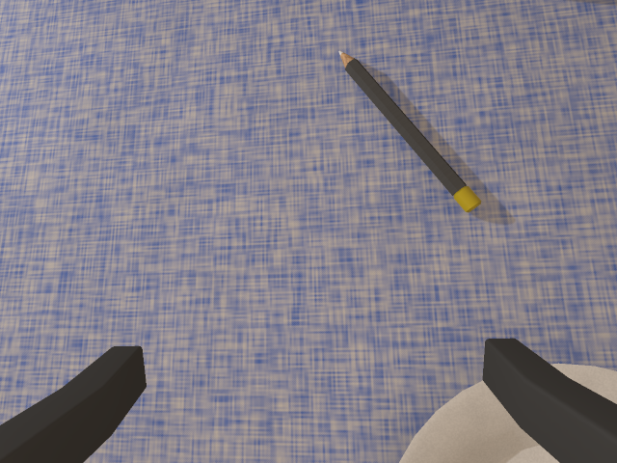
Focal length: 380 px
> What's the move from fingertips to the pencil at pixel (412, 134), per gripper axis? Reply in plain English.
Head 5 centimeters right, 7 centimeters up and 9 centimeters forward.
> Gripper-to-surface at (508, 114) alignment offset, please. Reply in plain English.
10 centimeters right and 8 centimeters up, roughly.
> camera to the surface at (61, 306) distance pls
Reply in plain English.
Approximately 20 centimeters.
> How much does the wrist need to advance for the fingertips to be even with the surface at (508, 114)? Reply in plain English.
10 centimeters in the pointing direction.
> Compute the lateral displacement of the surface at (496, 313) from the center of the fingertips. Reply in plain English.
Estimate: 8 centimeters right.
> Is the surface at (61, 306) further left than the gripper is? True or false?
true
